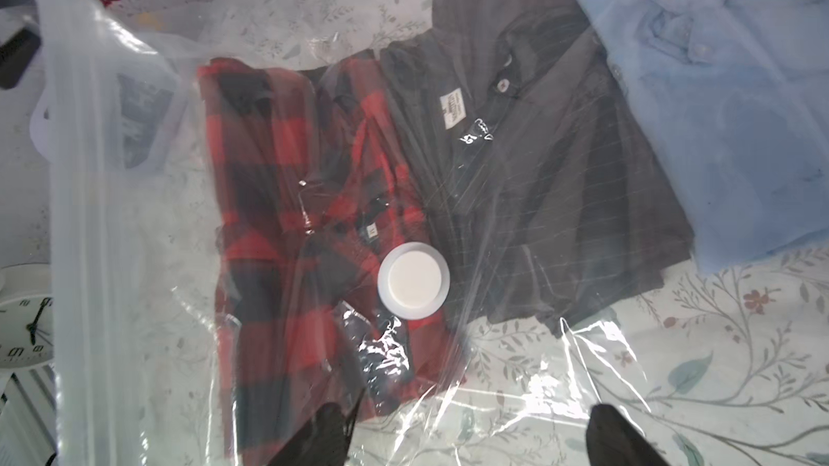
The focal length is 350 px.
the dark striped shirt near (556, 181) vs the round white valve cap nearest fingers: The round white valve cap.
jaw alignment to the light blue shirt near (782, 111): 212 mm right / 49 mm up.
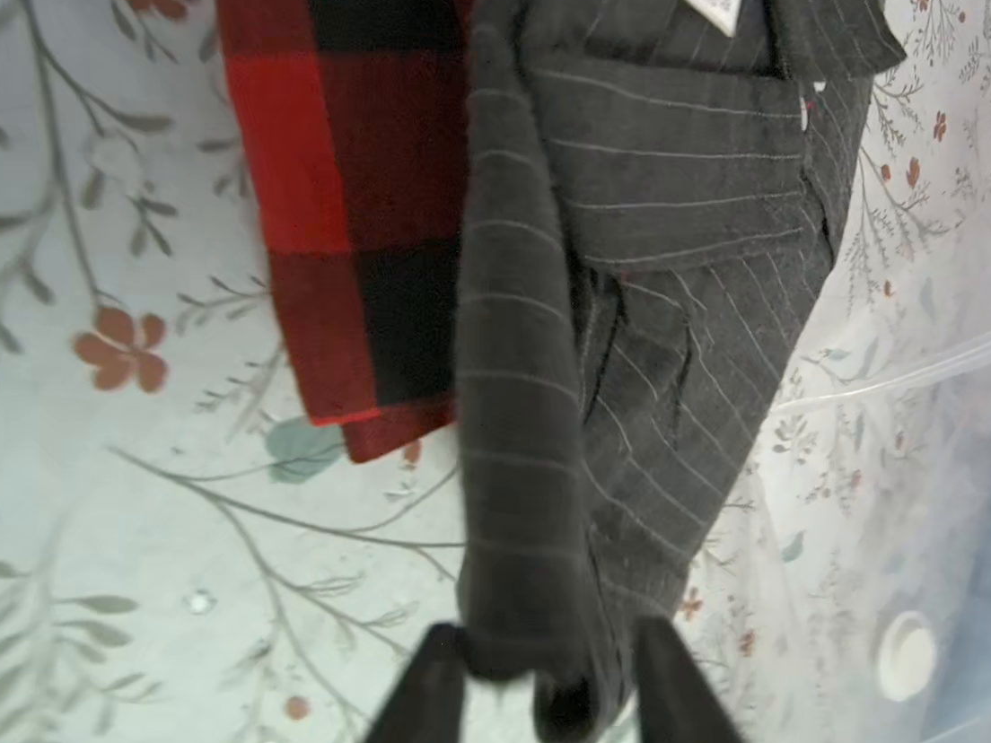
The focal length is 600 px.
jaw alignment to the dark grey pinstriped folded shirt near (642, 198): 21 mm right / 39 mm up.
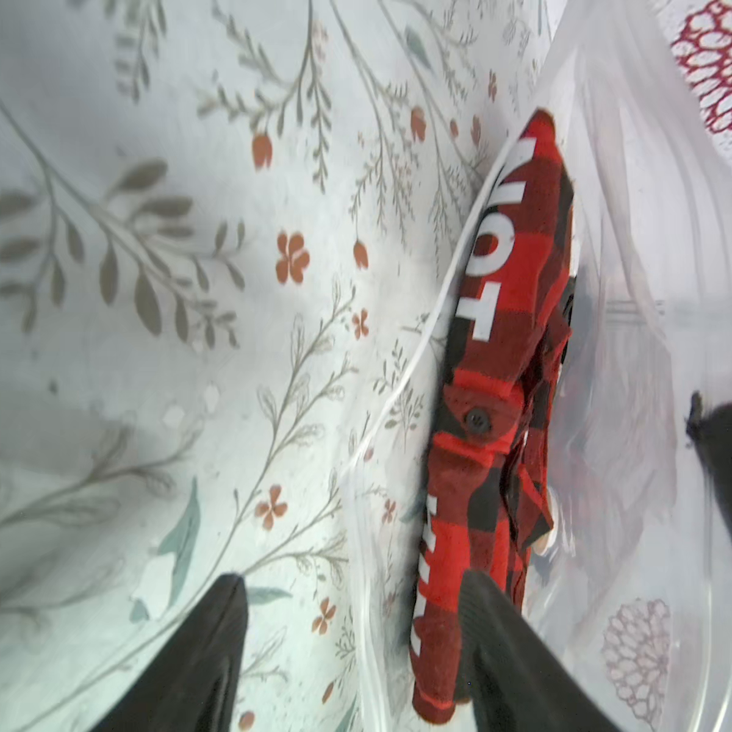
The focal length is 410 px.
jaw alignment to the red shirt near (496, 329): 64 mm right / 14 mm up.
